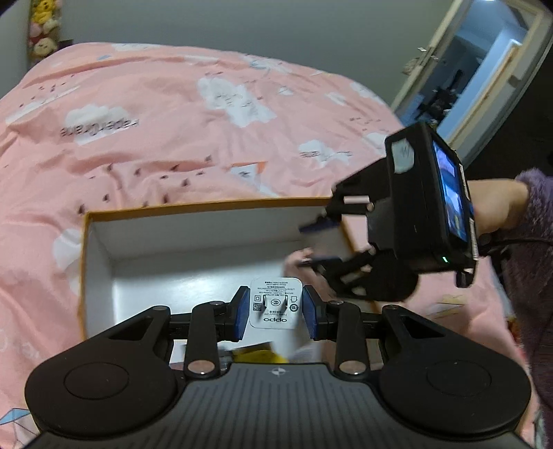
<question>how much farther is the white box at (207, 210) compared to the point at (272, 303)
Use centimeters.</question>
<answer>13.8cm.</answer>
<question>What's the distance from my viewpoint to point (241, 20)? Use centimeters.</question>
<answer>116.5cm.</answer>
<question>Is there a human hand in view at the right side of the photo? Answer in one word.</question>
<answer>Yes</answer>
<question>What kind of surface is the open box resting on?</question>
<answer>A patterned pink bedsheet</answer>
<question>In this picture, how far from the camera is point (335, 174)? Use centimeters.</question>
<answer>56.6cm.</answer>
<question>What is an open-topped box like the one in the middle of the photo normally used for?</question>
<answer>It is used for storing or carrying things.</answer>
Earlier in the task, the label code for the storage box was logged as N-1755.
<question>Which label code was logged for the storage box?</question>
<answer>N-1755</answer>
